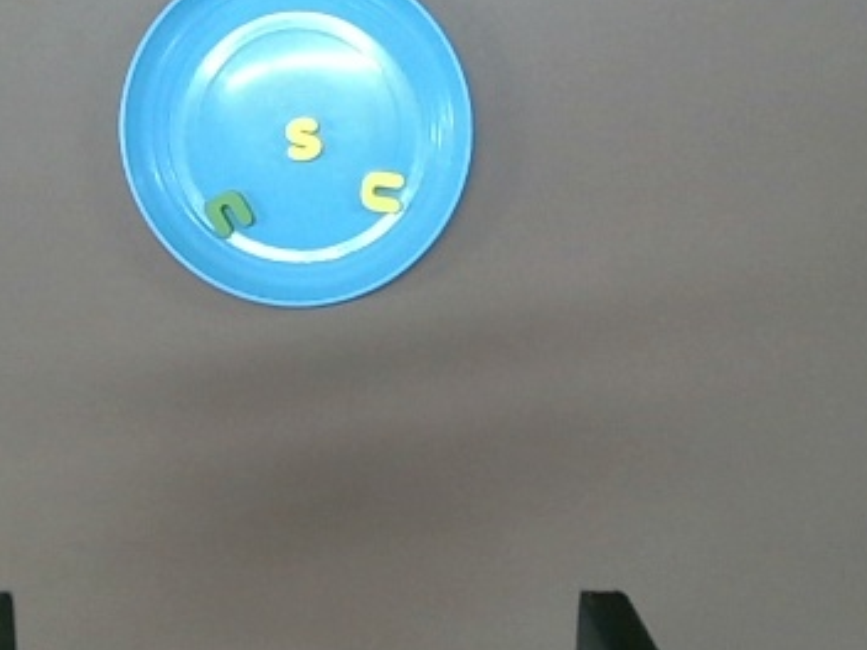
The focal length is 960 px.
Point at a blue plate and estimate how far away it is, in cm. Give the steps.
Position in the image: (294, 94)
Endpoints: (121, 130), (471, 130)
Apparent size = 471 - 121 = 350 px
True size ≈ 19.7 cm
Depth = focal length × true size / apparent size = 960 × 19.7 / 350 = 54.0 cm
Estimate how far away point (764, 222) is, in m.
0.56
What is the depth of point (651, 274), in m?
0.57
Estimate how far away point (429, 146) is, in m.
0.55
